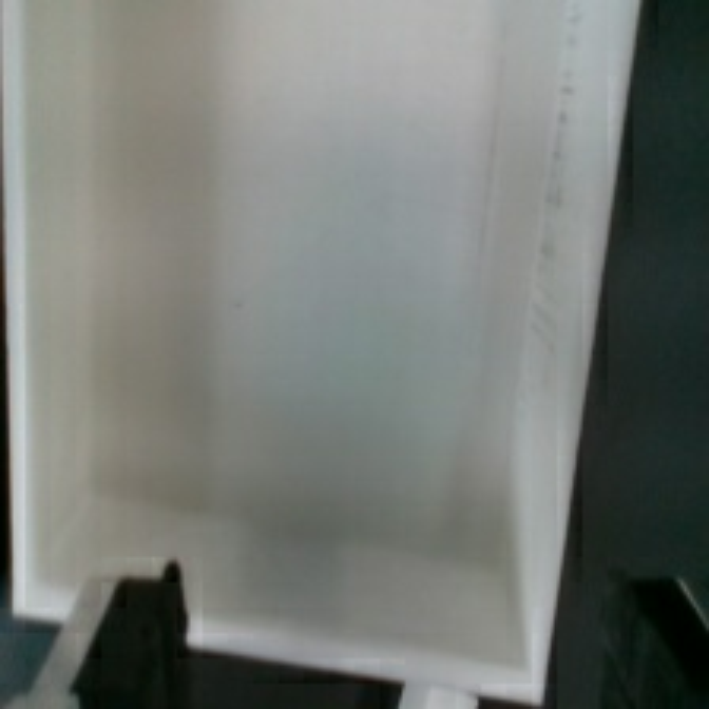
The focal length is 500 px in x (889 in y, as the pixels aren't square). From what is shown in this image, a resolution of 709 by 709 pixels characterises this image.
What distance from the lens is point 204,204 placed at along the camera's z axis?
0.209 m

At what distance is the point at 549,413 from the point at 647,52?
0.095 metres

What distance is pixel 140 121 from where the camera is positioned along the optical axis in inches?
8.03

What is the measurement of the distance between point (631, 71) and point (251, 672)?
23.0cm

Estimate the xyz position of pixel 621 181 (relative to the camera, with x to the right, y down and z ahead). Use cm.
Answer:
(11.3, -4.1, 21.7)

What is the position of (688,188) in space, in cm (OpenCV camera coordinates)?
(14.3, -3.9, 21.8)

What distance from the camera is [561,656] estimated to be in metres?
0.246

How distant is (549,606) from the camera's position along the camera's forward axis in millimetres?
241

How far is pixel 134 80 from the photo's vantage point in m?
0.202

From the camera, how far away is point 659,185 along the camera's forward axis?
21.8cm

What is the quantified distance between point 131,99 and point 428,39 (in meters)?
0.121

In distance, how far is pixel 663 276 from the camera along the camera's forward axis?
0.224 meters

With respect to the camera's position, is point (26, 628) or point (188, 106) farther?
point (26, 628)

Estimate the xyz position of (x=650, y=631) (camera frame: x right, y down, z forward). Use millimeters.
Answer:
(43, 23, 74)

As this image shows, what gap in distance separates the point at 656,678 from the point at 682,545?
8.01 inches

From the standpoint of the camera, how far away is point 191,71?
0.202 m

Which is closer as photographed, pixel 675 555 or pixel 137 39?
pixel 137 39

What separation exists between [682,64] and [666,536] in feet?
0.400

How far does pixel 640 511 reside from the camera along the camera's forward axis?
0.781 feet
